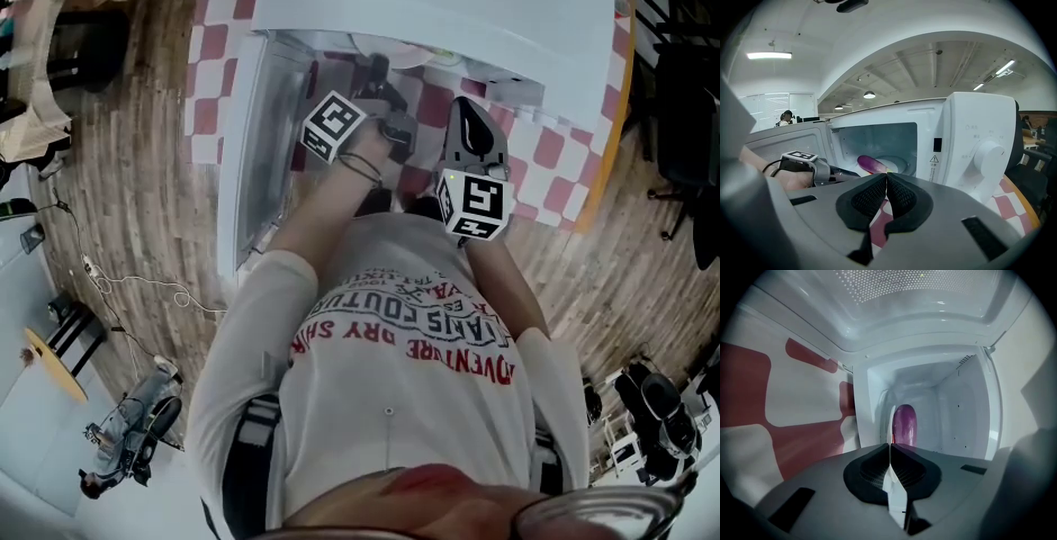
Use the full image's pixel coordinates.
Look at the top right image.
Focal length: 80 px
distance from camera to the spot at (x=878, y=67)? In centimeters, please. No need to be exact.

290

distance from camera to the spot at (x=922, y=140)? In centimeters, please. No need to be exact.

12

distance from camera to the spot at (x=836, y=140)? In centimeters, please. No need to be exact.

27

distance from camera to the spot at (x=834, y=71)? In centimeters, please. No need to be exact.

161

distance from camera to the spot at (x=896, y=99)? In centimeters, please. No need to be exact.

558

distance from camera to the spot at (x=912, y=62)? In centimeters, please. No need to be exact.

272

